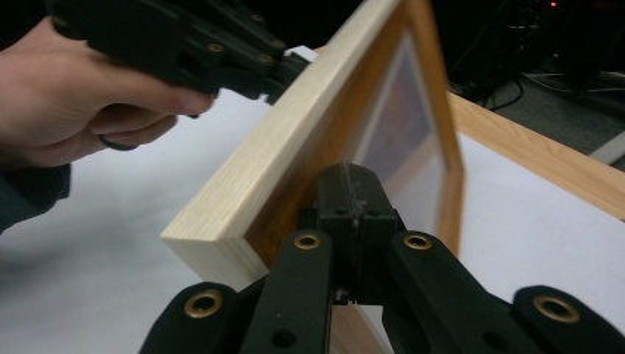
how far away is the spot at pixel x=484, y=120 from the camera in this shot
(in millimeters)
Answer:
433 mm
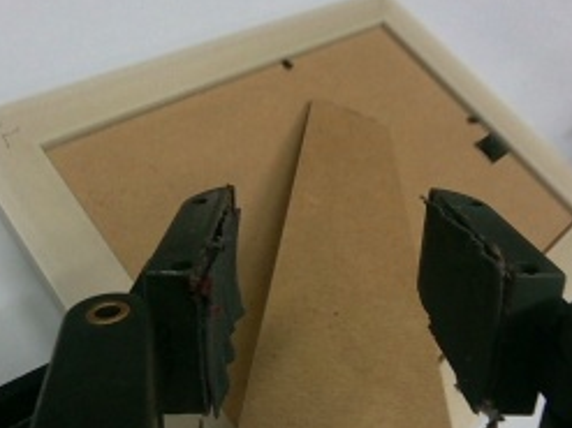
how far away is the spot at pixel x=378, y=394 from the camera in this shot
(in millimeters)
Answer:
141 mm
